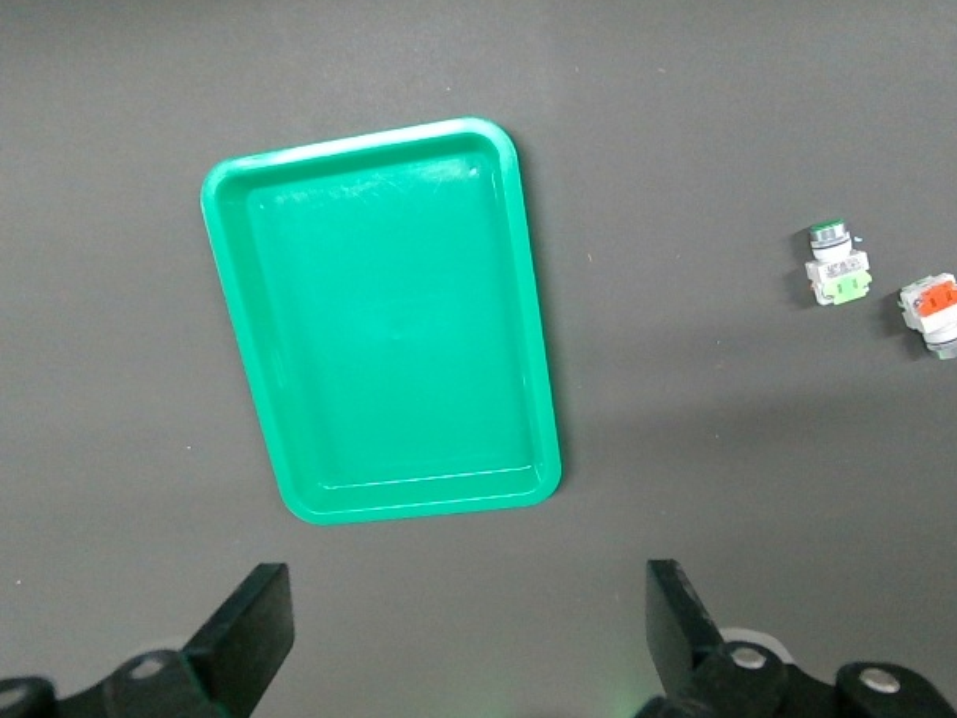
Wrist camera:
The forward offset of the green tray at (x=387, y=316) from the gripper's fingertips along the tool axis is 39 centimetres.
In the plane normal to the approach direction, the tool must move to align with the green button at (x=836, y=269) by 27 centimetres right and 11 centimetres up.
With respect to the fingers, the green tray at (x=387, y=316) is located on the left.
